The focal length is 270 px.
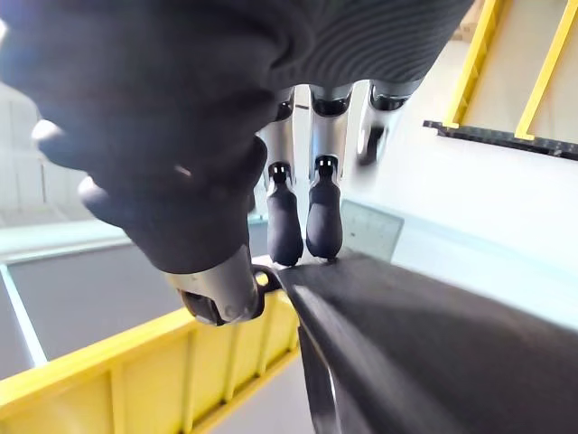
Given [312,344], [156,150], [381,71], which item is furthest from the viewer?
[312,344]

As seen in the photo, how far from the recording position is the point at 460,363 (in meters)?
0.07

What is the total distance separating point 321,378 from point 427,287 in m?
0.05

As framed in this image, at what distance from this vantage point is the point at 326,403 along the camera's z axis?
0.11 m

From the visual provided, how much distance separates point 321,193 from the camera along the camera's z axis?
131 mm

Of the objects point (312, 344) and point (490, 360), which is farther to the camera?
point (312, 344)

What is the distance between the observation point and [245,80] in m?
0.05

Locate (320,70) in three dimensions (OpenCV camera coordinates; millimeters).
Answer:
(9, -35, 62)

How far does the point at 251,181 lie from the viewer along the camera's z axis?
6.6 cm

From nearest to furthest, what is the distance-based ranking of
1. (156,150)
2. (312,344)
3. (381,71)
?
(156,150)
(381,71)
(312,344)

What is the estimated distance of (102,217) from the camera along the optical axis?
61 millimetres

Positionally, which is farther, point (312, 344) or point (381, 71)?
point (312, 344)

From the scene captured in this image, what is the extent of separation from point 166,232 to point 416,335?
73 millimetres

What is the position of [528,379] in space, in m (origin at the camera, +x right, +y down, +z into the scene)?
(0.058, 0.036, 0.064)

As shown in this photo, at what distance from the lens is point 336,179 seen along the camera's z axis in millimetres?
140

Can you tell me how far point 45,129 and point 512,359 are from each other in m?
0.11

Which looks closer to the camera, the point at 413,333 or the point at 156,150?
the point at 156,150

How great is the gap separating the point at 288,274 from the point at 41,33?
3.81 inches

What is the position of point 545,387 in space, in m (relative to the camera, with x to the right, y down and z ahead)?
(0.061, 0.037, 0.061)

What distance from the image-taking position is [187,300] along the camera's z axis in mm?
109

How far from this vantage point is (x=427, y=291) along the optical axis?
0.10 meters

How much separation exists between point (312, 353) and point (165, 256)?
0.202 ft
